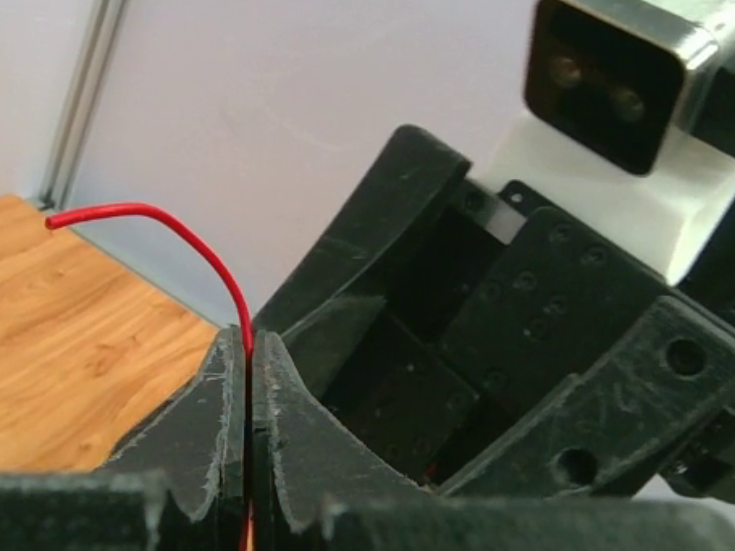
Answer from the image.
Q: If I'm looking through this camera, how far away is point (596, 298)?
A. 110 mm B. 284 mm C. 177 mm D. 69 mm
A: C
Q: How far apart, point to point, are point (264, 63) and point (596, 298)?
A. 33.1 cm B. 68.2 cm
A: B
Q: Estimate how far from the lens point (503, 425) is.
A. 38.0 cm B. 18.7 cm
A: B
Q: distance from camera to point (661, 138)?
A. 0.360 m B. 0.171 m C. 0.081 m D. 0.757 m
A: B
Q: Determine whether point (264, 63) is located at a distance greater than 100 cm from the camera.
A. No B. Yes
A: A
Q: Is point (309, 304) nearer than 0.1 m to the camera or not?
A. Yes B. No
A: B
